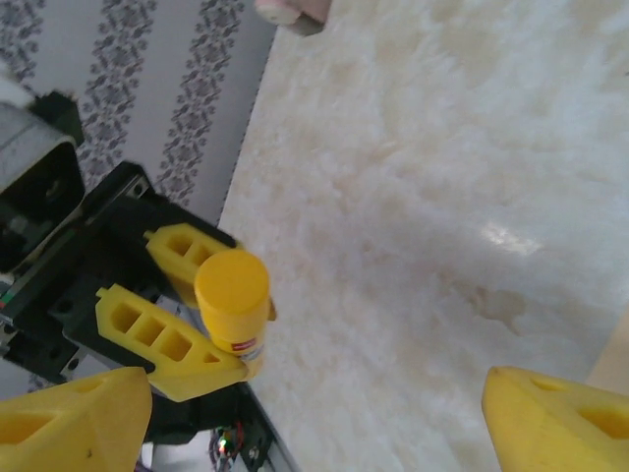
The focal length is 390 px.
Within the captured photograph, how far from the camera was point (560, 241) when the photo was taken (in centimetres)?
25.6

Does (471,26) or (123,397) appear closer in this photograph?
(123,397)

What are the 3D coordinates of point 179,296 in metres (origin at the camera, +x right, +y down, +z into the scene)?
(-0.070, 0.029, 0.200)

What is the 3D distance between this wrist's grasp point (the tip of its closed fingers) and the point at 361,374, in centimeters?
30.7

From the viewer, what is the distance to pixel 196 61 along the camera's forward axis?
655 millimetres

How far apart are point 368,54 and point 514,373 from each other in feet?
1.403

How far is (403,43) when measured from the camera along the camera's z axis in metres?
0.396

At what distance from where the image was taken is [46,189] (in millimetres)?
130

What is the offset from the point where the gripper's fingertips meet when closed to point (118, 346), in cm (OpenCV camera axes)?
(-7.6, 0.5, 5.3)

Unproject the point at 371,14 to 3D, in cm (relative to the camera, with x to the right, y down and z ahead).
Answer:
(6.5, -26.1, 44.4)

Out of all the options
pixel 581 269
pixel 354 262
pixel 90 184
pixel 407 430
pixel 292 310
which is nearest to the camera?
pixel 581 269

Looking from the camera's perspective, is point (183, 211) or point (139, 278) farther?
point (139, 278)

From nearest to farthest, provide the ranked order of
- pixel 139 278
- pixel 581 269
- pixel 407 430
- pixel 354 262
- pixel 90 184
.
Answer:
1. pixel 139 278
2. pixel 581 269
3. pixel 407 430
4. pixel 354 262
5. pixel 90 184

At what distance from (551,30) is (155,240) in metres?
0.306

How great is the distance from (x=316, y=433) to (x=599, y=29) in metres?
0.430

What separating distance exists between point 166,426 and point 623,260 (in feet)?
1.556

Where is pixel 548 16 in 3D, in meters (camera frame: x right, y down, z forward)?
(0.172, -0.165, 0.282)

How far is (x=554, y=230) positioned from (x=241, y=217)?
18.52 inches

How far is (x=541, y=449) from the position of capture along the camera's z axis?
72mm

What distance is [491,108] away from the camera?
30.8 centimetres

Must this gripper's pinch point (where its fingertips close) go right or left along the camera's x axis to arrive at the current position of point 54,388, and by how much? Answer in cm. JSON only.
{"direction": "left", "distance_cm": 5.4}

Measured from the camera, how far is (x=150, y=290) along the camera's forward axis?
0.691ft

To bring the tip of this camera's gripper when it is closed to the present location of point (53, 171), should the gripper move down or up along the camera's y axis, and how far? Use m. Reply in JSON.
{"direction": "up", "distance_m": 0.058}

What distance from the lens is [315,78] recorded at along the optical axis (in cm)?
51.5

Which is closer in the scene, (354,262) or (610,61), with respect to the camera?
(610,61)

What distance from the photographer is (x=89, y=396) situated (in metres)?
0.074
